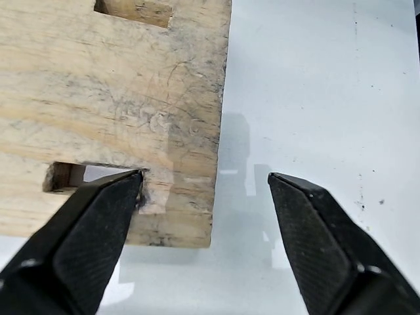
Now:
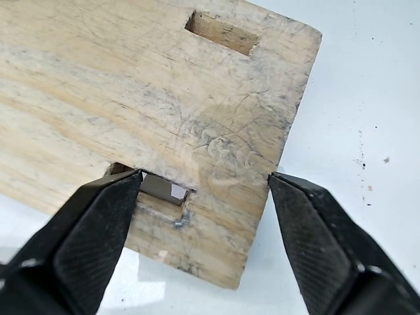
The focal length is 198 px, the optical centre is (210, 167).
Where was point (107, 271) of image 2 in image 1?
on the gripper
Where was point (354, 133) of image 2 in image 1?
[345, 177]
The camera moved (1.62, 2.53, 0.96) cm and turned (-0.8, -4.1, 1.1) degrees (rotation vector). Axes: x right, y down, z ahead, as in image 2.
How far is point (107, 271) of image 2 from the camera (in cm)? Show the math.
Match in image 1: it moves with the camera, so can't triangulate
Depth by eye ~ 7.0 cm
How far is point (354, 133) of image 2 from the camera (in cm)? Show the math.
Match in image 1: (345, 177)
Lens distortion: small
Without the rotation = (345, 177) rotated by (0.8, 4.1, -1.1) degrees = (367, 172)
Parallax in y = 172 - 133 = 39 px
Pixels from centre = 172 - 167 = 5 px
Depth = (focal length * move down - pixels from centre * move ahead) / parallax = (198 * 2.53 - 5 * 0.96) / 39 = (500.94 - 4.8) / 39 = 496.14 / 39 = 12.7 cm
